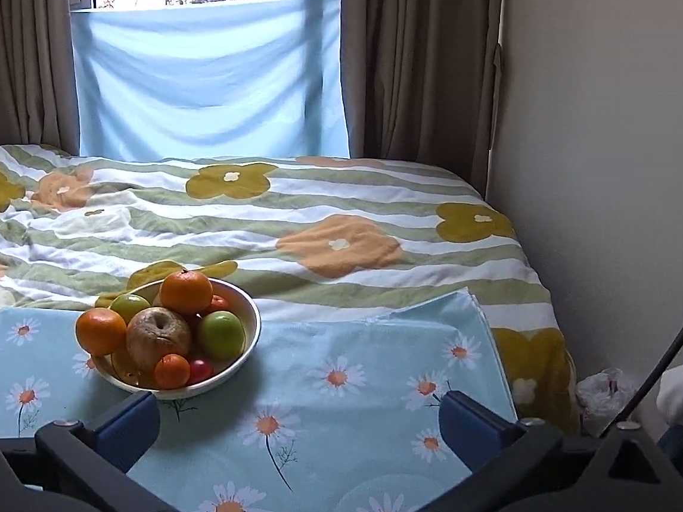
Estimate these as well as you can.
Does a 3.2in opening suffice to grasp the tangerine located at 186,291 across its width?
yes
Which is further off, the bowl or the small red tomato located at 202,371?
the bowl
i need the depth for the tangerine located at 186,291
19.1in
